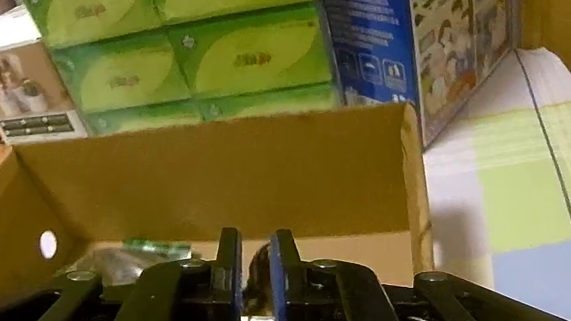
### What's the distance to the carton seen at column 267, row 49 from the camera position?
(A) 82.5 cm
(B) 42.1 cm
B

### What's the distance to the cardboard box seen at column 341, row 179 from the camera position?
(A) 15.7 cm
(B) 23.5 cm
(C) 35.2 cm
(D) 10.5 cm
C

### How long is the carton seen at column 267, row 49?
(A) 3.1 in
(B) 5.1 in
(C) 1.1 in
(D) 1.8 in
B

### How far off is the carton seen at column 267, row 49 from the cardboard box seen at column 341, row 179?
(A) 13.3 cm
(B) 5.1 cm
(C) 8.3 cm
A

